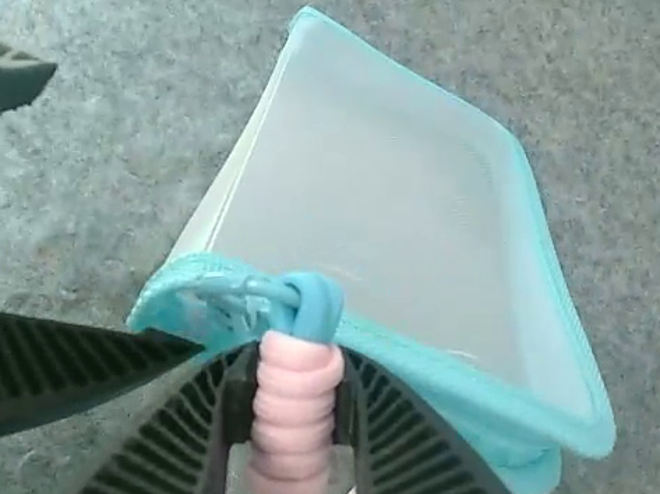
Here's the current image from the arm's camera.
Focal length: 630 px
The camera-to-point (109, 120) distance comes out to 29.8 centimetres.
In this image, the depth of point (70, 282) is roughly 27.3 centimetres.
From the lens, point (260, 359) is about 12.5 centimetres away.
